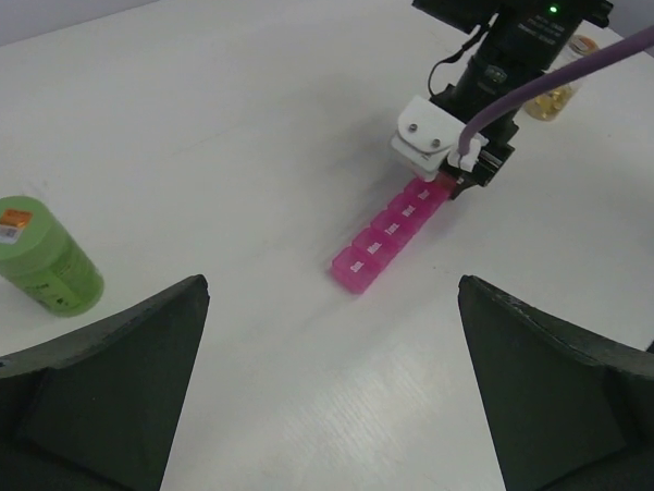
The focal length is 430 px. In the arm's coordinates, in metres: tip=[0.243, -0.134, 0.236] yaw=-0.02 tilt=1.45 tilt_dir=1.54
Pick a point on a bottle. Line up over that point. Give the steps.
Bottle: pixel (33, 252)
Where the gripper would land: (297, 408)
Gap right in the picture ≈ -0.177 m
Gap up in the picture ≈ 0.070 m
Picture right, in the arm's axes = (cos(yaw), sin(yaw)) = (cos(-0.02), sin(-0.02)) = (1.000, -0.020)
Picture up, in the arm's axes = (-sin(yaw), cos(yaw)) = (0.020, 1.000)
Move = gap right × picture right + gap up × picture up = -0.177 × (1.000, -0.020) + 0.070 × (0.020, 1.000) = (-0.176, 0.074) m
Goal = tip + move = (0.243, -0.134) + (-0.176, 0.074) = (0.067, -0.060) m
Length of the move = √((-0.176)² + 0.074²) = 0.191 m
Already lined up (within 0.02 m)? 0.191 ≥ 0.02, so no
